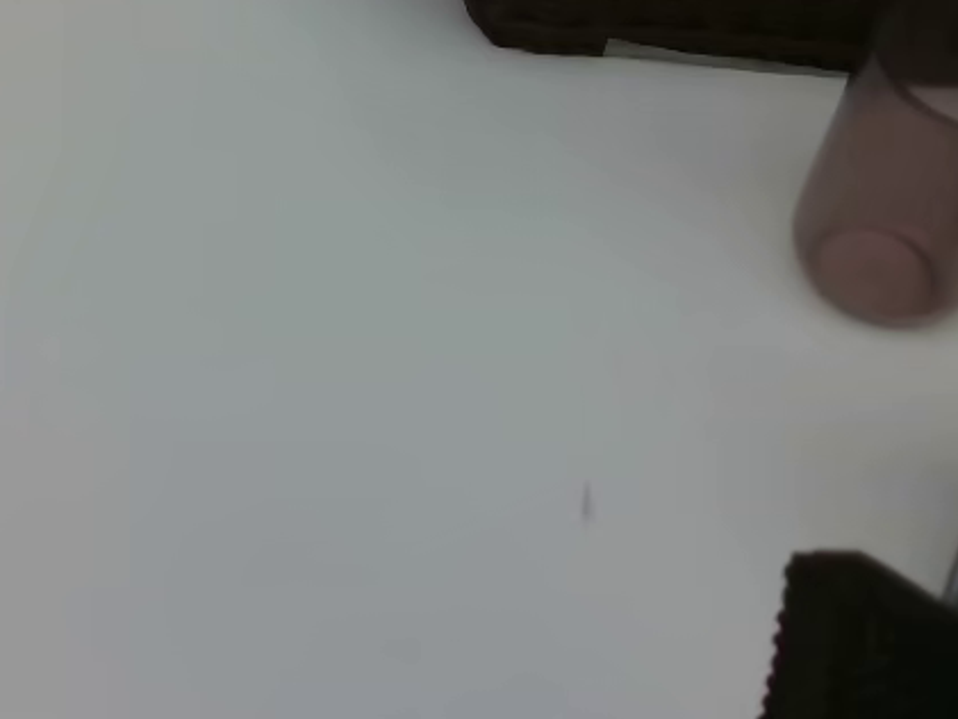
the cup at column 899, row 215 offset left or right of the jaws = 18.3 cm to the right.
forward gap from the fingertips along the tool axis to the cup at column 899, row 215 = 28.8 cm.
